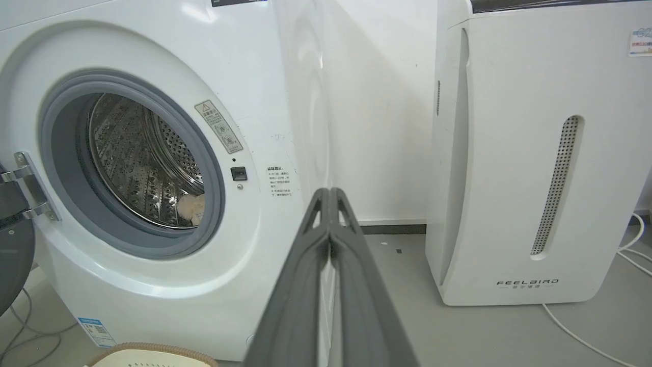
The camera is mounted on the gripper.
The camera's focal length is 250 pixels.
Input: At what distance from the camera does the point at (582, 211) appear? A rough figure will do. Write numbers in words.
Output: forty-nine centimetres
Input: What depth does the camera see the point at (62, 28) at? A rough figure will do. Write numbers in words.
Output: thirty-two centimetres
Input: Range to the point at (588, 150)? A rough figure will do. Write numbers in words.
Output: forty-four centimetres
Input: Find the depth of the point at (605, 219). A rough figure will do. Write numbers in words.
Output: forty-nine centimetres
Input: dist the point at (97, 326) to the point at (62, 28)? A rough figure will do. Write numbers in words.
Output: sixty-five centimetres
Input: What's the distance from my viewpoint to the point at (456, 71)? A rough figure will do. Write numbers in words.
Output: forty-six centimetres
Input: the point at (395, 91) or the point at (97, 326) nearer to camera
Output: the point at (97, 326)
